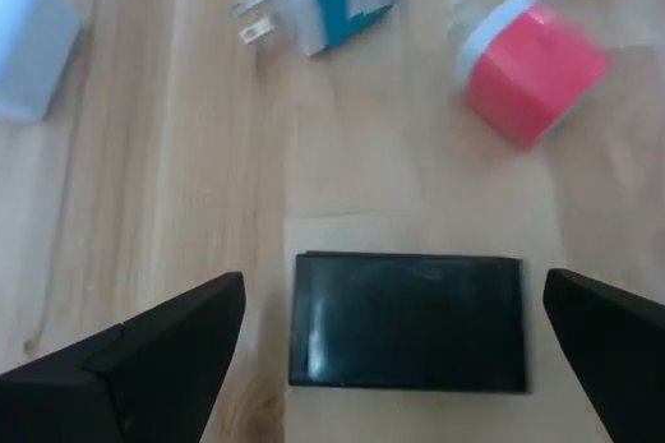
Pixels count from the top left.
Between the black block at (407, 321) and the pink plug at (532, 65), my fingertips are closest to the black block.
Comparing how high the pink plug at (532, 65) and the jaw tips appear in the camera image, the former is higher.
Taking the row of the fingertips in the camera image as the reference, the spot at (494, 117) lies above it.
